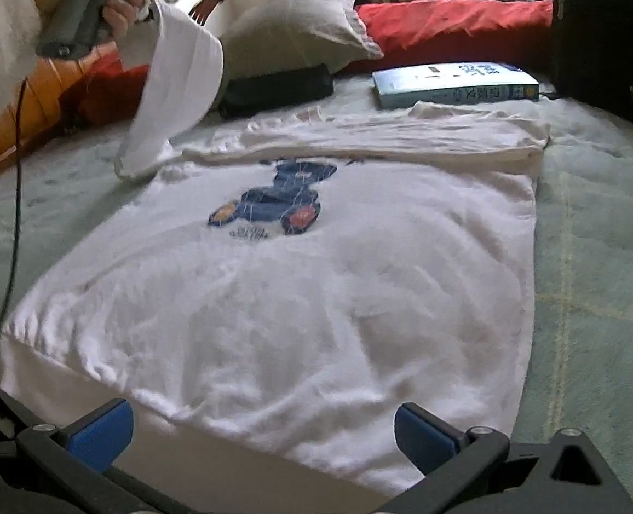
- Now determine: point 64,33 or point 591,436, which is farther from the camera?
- point 64,33
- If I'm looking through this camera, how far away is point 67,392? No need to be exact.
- 9 in
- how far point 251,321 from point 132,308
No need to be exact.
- 4 in
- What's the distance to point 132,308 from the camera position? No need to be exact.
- 11 in
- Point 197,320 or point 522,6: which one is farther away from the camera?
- point 522,6
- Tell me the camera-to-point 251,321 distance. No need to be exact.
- 10 in
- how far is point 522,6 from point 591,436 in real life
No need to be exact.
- 38 in
